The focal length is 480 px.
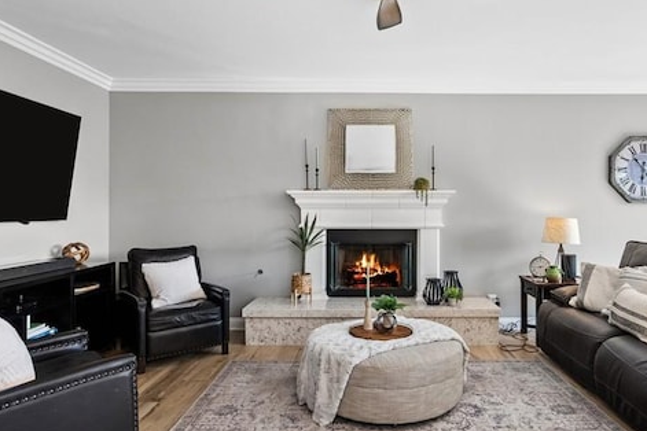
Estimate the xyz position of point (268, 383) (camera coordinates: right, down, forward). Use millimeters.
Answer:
(-389, 1219, 3572)

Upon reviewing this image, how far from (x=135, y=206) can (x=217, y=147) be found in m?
1.03

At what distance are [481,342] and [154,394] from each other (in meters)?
2.76

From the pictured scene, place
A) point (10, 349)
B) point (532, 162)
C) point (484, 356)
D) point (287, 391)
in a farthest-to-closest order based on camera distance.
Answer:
1. point (532, 162)
2. point (484, 356)
3. point (287, 391)
4. point (10, 349)

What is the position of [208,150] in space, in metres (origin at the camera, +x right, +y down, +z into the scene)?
(-1.17, -0.67, 5.06)

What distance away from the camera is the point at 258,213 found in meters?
5.04

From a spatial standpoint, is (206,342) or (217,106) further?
(217,106)

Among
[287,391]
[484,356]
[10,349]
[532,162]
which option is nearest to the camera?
[10,349]

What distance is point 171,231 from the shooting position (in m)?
5.10

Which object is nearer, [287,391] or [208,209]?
[287,391]

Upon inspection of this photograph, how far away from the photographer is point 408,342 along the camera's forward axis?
2998mm

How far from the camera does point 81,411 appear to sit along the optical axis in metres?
2.21

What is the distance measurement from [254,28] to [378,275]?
2.68 metres

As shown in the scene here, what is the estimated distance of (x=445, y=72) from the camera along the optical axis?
4.51 metres

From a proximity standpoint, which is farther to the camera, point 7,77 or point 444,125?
point 444,125

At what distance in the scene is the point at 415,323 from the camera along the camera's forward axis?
343cm

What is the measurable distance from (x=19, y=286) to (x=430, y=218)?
3416mm

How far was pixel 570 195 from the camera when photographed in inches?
190

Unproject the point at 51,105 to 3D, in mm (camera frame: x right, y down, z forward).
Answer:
(-2261, -930, 4223)

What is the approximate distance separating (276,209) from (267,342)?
52.5 inches

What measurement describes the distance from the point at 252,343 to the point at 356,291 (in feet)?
3.73

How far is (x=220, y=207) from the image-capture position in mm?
5065

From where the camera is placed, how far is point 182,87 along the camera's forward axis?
5.02m
